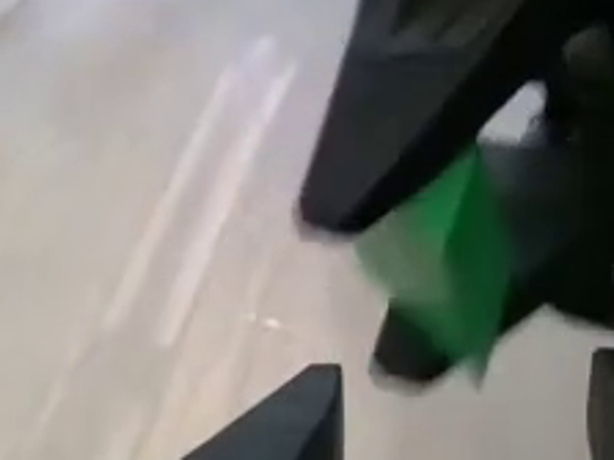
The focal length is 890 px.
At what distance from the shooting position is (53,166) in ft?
1.466

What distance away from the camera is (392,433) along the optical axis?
360 millimetres

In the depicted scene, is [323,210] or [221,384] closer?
[323,210]

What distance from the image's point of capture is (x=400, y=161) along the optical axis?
130 mm

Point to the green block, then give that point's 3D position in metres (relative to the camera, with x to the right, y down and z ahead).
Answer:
[439, 260], at (0.020, 0.005, 0.135)

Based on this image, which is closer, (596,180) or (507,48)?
(507,48)

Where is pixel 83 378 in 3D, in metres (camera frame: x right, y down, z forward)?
(-0.091, 0.061, 0.370)

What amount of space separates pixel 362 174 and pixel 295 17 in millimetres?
421

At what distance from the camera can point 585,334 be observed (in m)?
0.396

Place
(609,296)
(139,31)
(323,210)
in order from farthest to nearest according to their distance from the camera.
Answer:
(139,31), (609,296), (323,210)

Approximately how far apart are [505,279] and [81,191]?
32.0 centimetres

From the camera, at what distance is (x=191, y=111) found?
47.7cm

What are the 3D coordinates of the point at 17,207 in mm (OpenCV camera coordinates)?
(-136, -10, 428)

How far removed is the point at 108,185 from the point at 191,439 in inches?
5.68

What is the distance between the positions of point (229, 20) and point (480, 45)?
16.33 inches

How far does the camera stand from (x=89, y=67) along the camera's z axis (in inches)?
19.55

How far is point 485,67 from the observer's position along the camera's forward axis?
13.3cm

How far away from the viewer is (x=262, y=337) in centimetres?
38.7
